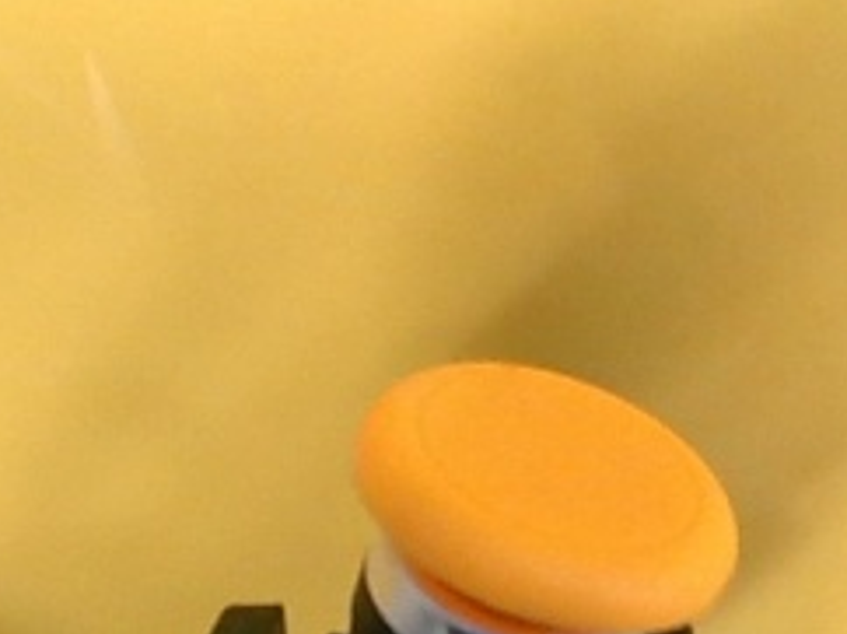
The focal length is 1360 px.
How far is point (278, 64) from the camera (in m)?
0.167
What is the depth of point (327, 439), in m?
0.187
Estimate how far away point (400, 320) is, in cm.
18.1
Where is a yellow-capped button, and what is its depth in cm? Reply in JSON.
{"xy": [530, 495], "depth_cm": 12.3}
